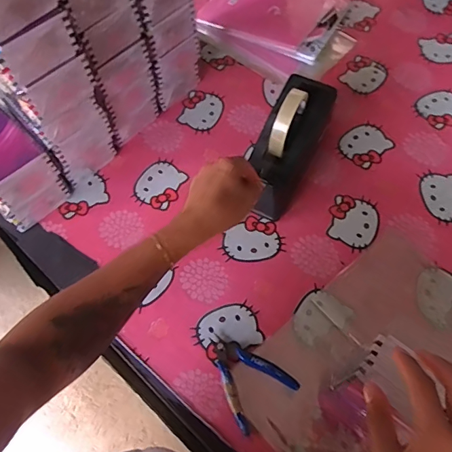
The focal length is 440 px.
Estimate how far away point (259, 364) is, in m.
0.55
